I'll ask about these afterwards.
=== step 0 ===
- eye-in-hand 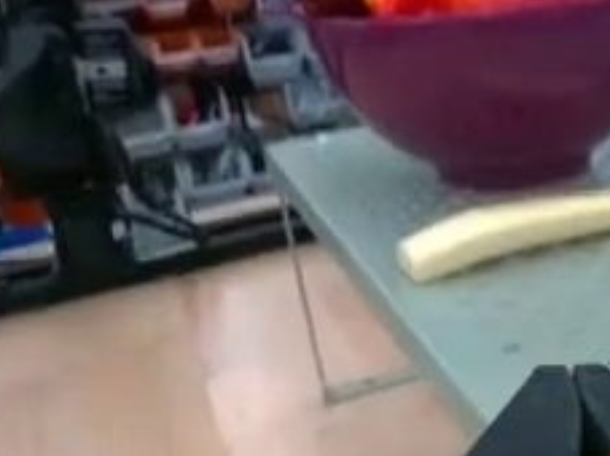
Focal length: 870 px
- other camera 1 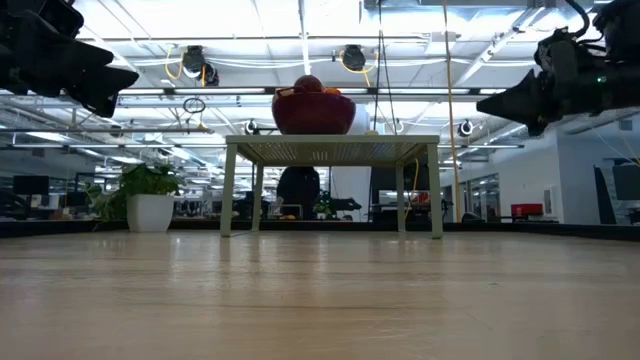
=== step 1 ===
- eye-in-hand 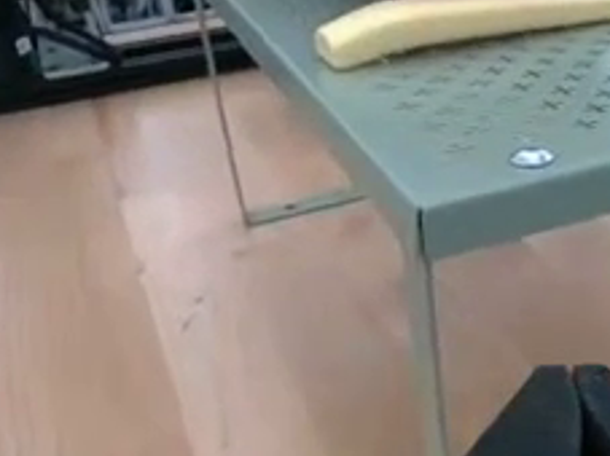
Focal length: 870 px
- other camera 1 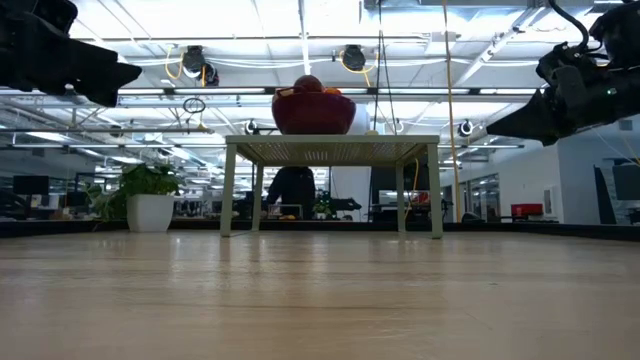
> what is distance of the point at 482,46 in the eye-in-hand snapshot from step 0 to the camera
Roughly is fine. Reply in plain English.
Somewhere near 27 cm.
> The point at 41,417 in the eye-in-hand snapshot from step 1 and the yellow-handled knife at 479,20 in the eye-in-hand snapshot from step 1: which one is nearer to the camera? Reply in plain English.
The yellow-handled knife at 479,20 in the eye-in-hand snapshot from step 1 is closer.
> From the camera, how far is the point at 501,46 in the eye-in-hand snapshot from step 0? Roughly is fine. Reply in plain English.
Roughly 27 cm.
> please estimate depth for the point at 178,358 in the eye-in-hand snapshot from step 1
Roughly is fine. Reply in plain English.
Roughly 40 cm.
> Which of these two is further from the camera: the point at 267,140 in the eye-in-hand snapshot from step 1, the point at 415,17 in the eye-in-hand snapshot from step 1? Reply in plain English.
The point at 267,140 in the eye-in-hand snapshot from step 1 is the more distant one.
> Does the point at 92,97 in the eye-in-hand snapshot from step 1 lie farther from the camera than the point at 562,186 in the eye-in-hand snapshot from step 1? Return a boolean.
True
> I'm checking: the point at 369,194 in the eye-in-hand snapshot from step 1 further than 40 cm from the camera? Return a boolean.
False
